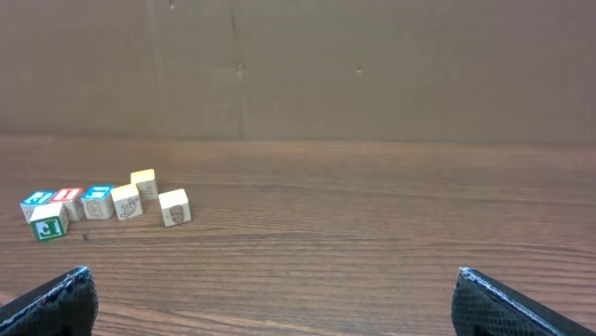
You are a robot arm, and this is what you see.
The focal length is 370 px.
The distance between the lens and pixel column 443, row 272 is 14.2 inches.
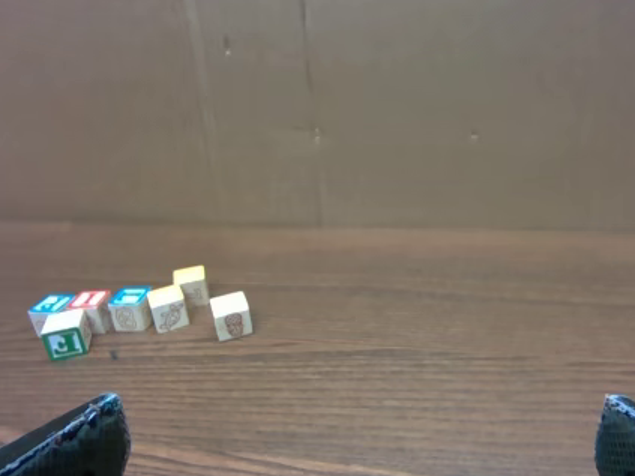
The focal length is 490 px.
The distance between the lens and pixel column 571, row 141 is 21.1 inches.
